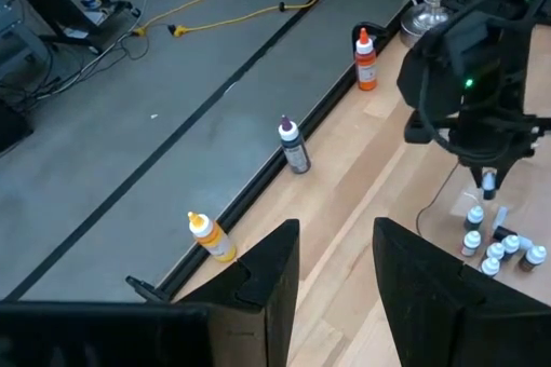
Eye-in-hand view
The yellow-orange bottle at [207, 231] — how far ahead of the fingertips along the approach axis (cm)? 30.3 cm
How far do I shift left or right to line up with the yellow-orange bottle at [207, 231] (cm)? 12.5 cm left
